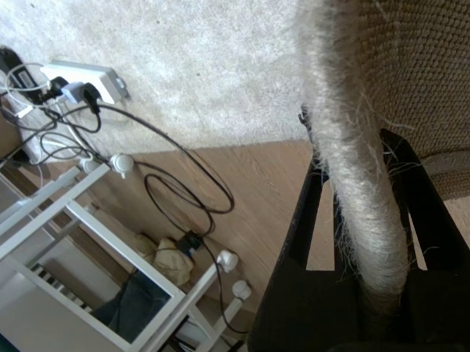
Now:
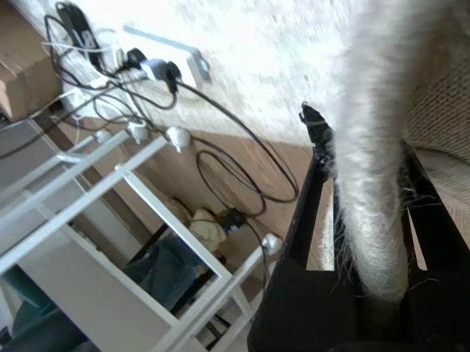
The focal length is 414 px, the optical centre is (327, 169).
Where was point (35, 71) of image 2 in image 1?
out of view
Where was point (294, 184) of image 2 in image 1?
[227, 191]
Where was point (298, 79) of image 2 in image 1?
[193, 78]
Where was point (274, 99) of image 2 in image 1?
[182, 103]
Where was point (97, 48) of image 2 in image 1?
[35, 87]
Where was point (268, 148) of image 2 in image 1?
[195, 157]
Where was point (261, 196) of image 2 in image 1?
[206, 211]
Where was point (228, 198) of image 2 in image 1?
[182, 221]
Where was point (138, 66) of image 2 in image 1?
[61, 92]
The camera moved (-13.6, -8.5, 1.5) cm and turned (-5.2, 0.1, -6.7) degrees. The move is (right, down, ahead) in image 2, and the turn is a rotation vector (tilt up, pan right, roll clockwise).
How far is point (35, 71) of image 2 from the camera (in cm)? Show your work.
Match in image 1: out of view, so can't triangulate
Depth by eye ≈ 110.5 cm
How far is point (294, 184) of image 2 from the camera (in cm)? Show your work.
Match in image 1: (227, 191)
Lens distortion: small
Without the rotation = (227, 191) rotated by (5.2, -0.1, 6.7) degrees = (226, 142)
Shift in x = 226 − 294 = -68 px
Pixels from centre = 226 − 327 = -101 px
Depth = (focal length × move right − pixels from centre × move ahead) / shift = (414 × (-13.6) − (-101) × 1.5) / (-68) = (-5630.4 − (-151.5)) / (-68) = -5478.9 / (-68) = 80.6 cm
